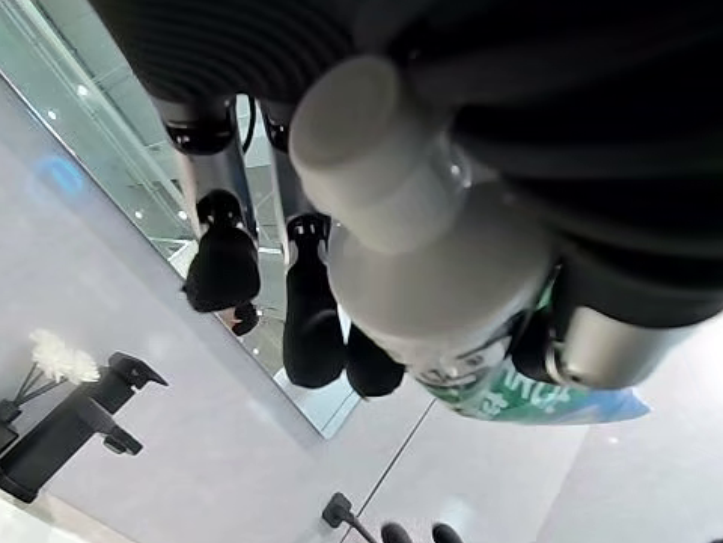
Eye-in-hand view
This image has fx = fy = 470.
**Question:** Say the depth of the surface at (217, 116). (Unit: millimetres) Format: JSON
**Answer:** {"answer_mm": 104}

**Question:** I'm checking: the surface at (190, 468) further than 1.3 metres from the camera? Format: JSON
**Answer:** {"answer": false}

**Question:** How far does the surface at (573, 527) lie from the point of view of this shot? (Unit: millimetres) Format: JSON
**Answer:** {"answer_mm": 1296}

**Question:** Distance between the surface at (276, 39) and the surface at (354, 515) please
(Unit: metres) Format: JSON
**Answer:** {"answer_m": 0.934}

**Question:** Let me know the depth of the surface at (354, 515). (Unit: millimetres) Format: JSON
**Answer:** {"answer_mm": 862}

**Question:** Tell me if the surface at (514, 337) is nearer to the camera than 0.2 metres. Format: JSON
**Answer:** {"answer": true}

